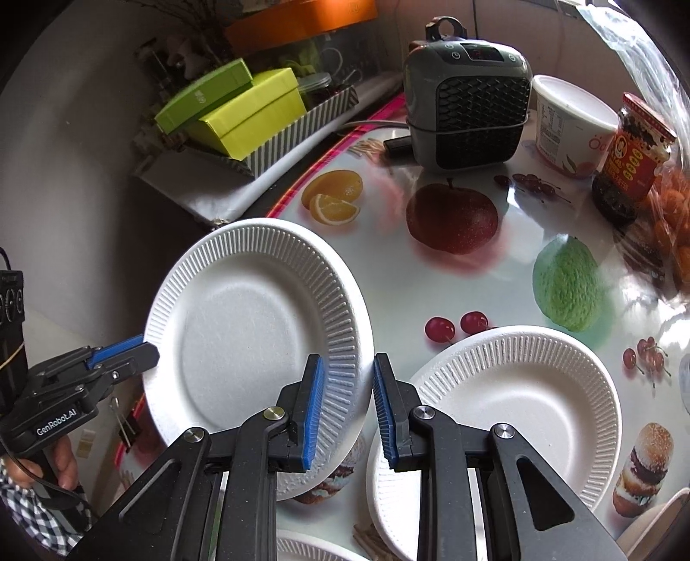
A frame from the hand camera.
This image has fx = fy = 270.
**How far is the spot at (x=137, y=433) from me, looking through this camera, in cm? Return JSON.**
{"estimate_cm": 20.2}

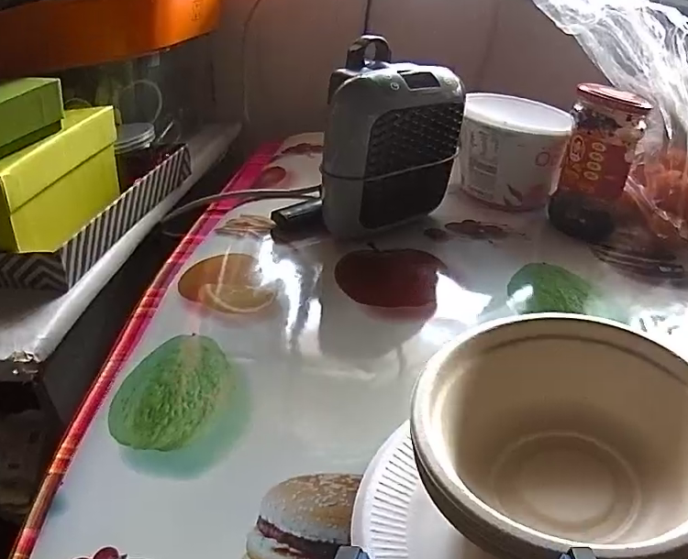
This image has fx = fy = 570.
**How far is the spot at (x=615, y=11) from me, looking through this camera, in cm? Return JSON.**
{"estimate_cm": 46.3}

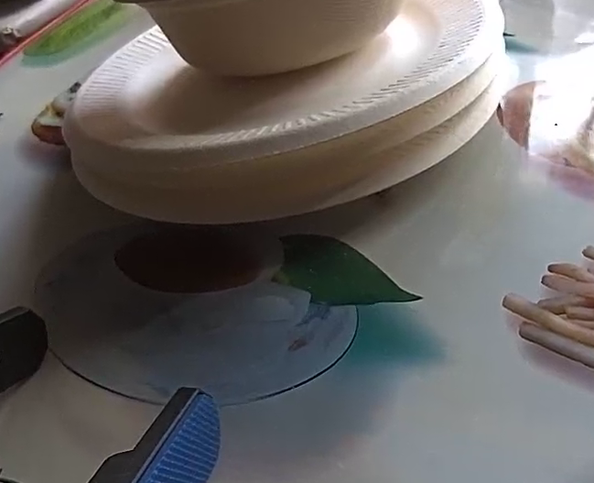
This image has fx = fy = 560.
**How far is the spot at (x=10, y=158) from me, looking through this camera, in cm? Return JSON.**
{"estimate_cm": 24.8}

